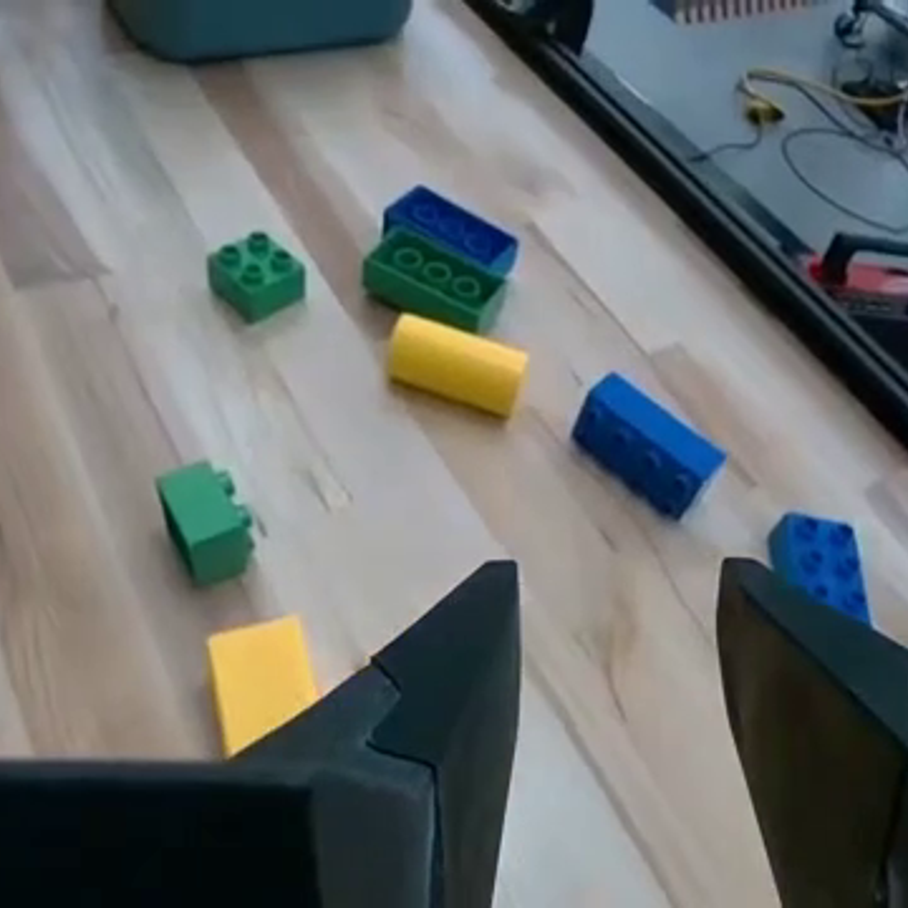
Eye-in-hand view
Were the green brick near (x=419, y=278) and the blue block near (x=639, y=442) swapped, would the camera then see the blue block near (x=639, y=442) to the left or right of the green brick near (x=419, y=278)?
left

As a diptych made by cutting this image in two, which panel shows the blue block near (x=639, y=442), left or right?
right

